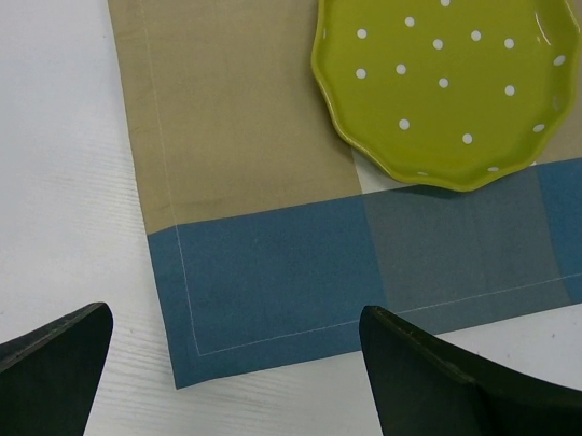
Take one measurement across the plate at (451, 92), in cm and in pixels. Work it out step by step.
Physical size ≈ 18.0 cm
Edge pixels: (323, 95), (574, 95)
Size in the image = 574 − 323 = 251 px
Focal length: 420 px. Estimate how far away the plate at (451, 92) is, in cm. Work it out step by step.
Distance from the camera = focal length × physical size ÷ size in the image = 420 × 18.0 ÷ 251 = 30.1 cm
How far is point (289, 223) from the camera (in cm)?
29.9
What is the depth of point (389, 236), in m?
0.305
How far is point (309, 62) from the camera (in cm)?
29.8
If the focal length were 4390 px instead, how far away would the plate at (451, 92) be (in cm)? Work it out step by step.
Distance from the camera = focal length × physical size ÷ size in the image = 4390 × 18.0 ÷ 251 = 314.8 cm
